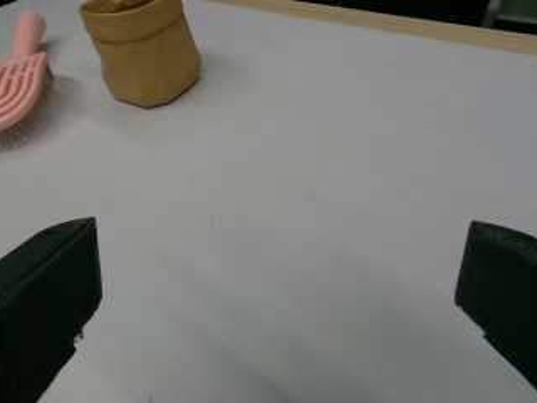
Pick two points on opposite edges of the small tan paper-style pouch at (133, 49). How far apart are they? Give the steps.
Physical span ~ 7.5 cm
Opposite edges: (101, 61), (190, 30)
Apparent span = sqrt((190 - 101)**2 + (61 - 30)**2) = 94 px
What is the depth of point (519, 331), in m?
0.071
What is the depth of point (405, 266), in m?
0.180
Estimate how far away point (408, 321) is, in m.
0.161
